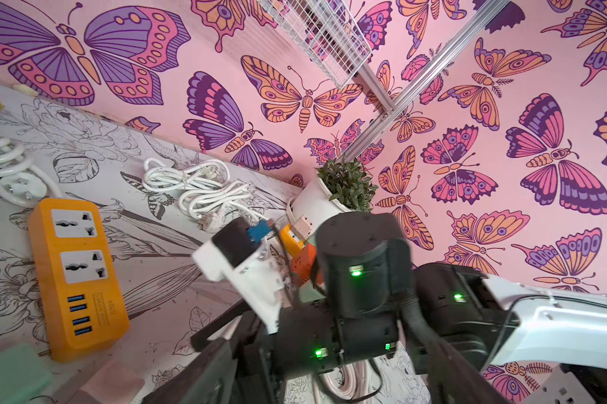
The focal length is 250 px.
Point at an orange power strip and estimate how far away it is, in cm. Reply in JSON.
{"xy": [87, 320], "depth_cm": 23.4}
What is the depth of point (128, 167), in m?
0.409
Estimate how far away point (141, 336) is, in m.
0.284
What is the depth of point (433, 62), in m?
0.784
